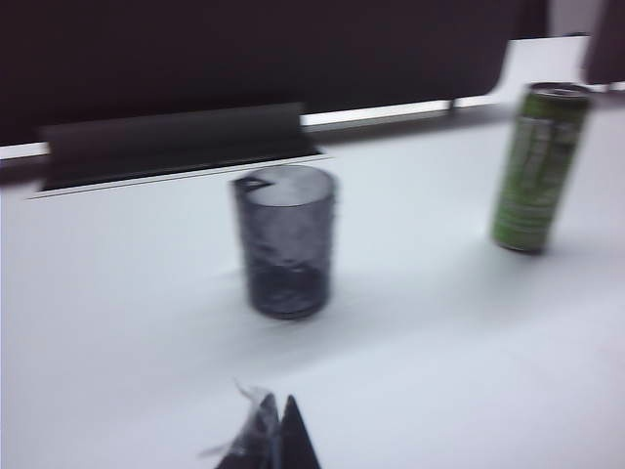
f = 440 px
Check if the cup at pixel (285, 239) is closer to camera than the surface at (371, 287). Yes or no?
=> Yes
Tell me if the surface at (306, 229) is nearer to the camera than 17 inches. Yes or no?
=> Yes
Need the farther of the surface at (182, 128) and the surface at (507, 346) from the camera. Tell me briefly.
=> The surface at (182, 128) is the farther one.
